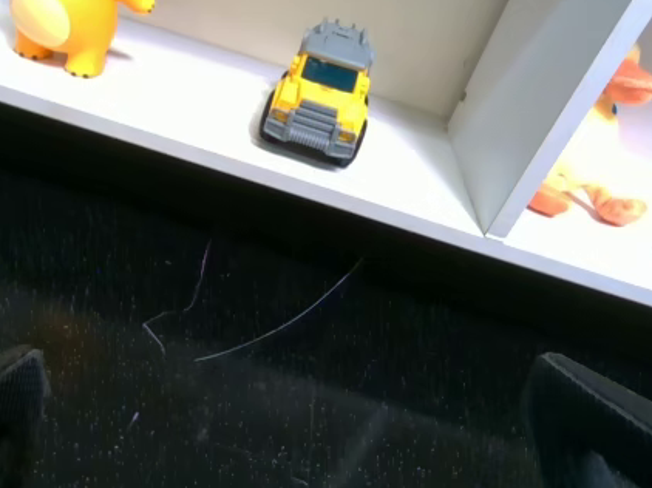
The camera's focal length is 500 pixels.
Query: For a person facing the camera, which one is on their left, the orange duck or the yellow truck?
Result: the orange duck
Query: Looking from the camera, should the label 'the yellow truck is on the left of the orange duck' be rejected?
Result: no
